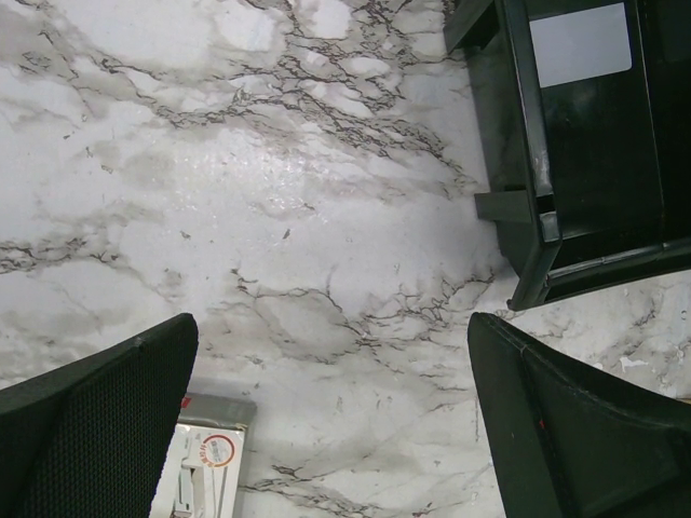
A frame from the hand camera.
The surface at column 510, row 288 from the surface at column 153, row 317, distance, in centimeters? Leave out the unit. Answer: 20.4
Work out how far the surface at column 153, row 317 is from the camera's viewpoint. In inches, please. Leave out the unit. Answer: 10.4
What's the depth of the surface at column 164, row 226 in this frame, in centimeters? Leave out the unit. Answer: 25.9
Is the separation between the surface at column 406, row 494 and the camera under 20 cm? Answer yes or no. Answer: no
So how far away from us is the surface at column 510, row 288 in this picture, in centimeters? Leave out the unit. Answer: 27.0
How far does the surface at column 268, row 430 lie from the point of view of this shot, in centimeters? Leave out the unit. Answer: 27.4
